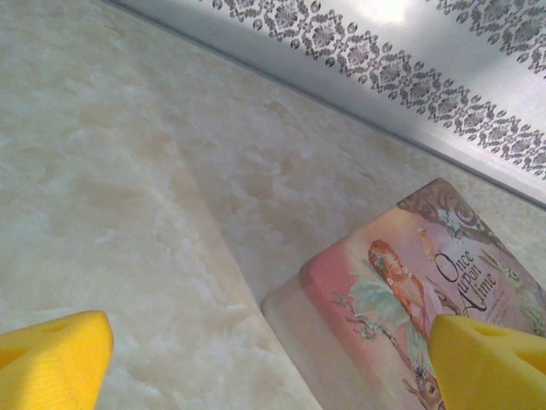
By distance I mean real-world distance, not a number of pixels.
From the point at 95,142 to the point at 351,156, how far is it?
1.054ft

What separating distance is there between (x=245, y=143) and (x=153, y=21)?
0.743 ft

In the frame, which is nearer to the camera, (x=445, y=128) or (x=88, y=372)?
(x=88, y=372)

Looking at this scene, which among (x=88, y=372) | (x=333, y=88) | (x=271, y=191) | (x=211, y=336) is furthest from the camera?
(x=333, y=88)

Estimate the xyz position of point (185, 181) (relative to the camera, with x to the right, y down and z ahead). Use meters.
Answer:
(-0.079, -0.026, 0.327)

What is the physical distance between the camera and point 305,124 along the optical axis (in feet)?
1.521

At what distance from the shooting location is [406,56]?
0.488 meters

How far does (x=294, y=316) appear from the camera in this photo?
252mm

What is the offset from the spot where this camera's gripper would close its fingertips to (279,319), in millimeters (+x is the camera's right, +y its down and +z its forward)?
(9, 55, 177)

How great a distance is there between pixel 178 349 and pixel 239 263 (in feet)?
0.293

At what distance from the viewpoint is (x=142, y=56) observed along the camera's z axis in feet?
1.294

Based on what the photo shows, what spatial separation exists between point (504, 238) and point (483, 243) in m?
0.259

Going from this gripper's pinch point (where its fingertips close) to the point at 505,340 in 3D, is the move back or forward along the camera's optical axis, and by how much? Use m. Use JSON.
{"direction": "back", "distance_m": 0.020}

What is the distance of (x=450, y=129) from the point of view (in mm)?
580

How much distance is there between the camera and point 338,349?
0.227m

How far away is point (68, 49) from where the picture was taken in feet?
1.152

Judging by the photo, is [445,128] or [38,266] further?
[445,128]

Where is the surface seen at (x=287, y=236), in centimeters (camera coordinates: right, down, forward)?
(2.1, 2.9, 34.5)

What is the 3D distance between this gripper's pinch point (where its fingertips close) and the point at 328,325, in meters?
0.145

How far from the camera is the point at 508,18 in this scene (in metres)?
0.439

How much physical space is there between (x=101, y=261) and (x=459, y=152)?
0.618 m

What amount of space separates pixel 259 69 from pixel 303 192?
0.240 m

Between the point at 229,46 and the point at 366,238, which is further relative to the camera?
the point at 229,46

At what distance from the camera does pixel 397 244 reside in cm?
27.9

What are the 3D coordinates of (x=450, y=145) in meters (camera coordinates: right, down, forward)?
(0.332, -0.113, 0.605)

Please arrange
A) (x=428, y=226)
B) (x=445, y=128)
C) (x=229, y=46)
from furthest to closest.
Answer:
(x=445, y=128)
(x=229, y=46)
(x=428, y=226)

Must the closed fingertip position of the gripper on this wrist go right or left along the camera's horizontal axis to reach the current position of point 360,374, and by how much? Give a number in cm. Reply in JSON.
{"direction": "right", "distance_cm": 6.0}
